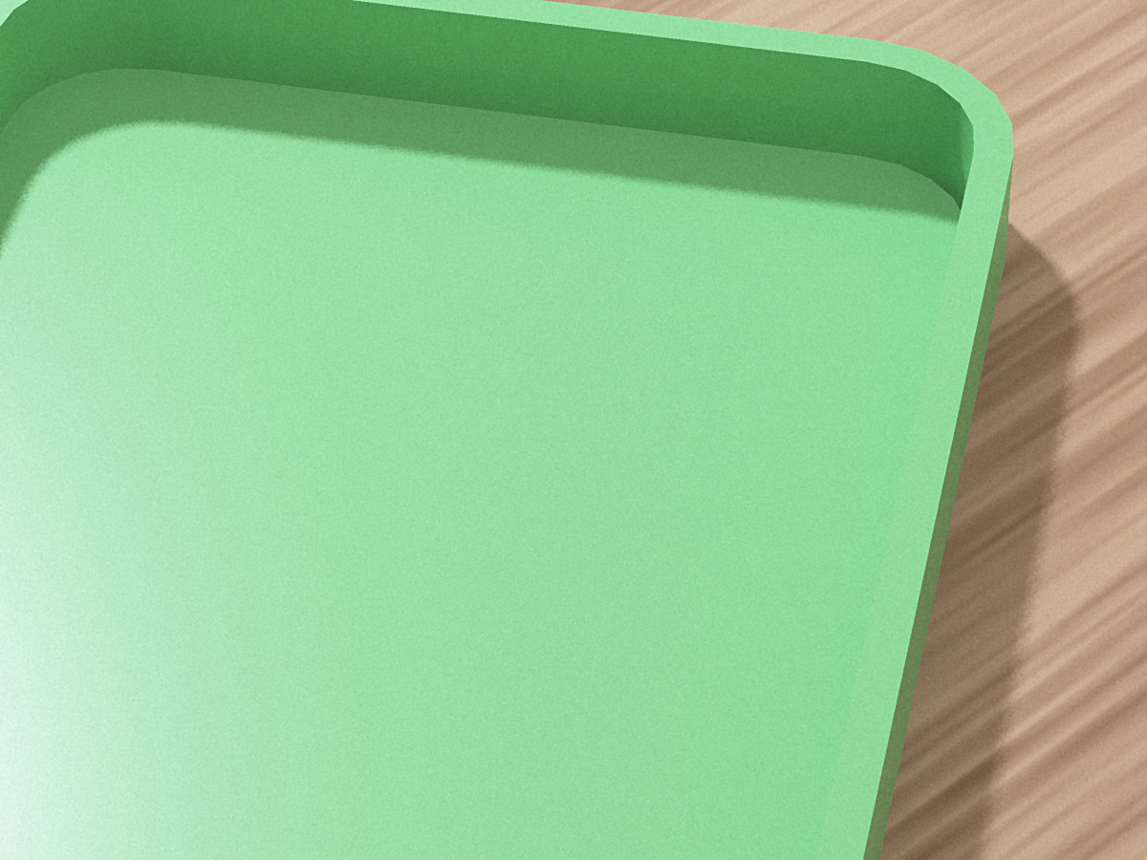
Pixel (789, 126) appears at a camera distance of 38.9 inches.
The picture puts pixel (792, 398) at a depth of 36.6 inches.
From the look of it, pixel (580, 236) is 38.1 inches from the camera.
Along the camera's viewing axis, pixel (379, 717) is 33.9 inches out.
